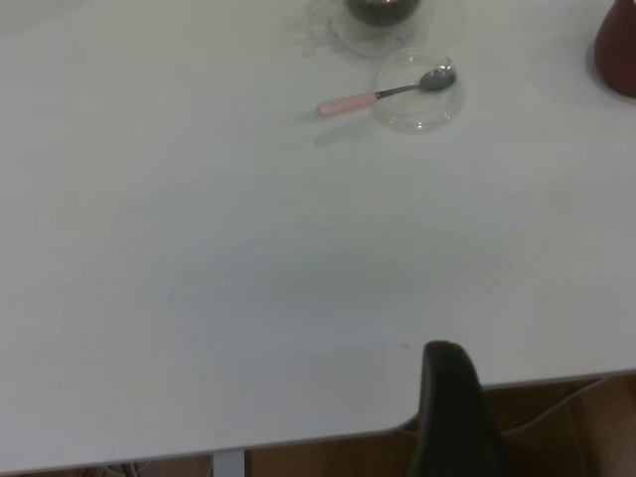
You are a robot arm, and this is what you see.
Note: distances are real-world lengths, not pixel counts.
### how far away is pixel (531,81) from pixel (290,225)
Around 259mm

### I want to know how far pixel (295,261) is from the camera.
Around 505mm

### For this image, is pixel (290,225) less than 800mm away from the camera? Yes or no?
Yes

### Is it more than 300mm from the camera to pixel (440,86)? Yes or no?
Yes

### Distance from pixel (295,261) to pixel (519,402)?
Around 756mm

